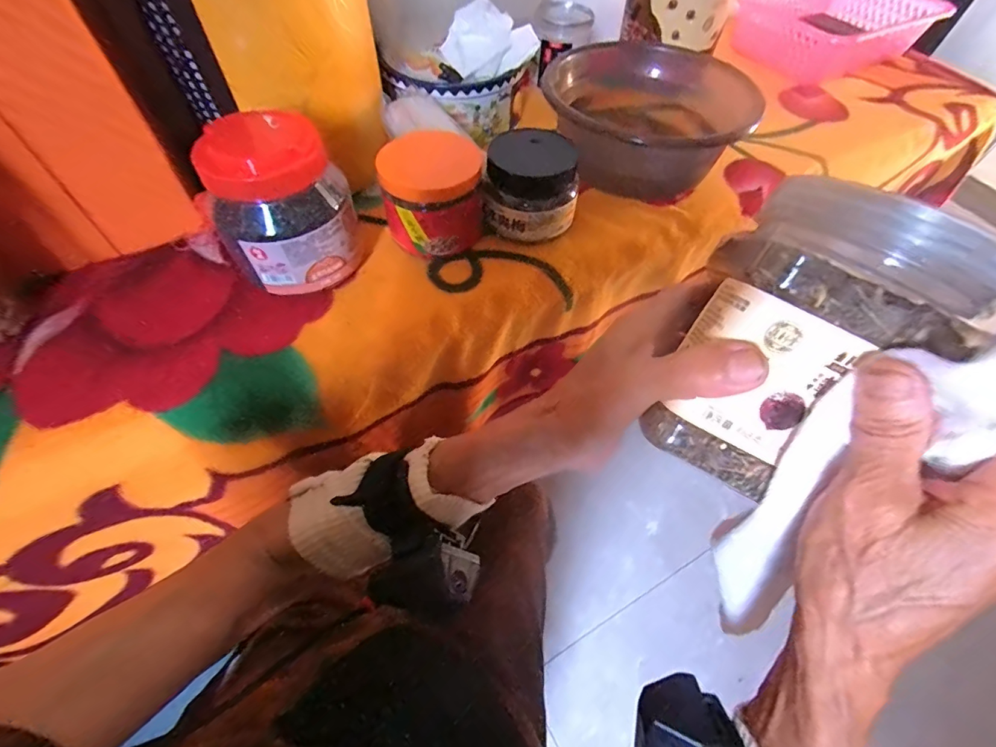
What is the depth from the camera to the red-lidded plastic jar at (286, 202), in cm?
39.2
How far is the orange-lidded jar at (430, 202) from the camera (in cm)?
44.2
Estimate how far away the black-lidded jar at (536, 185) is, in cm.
45.3
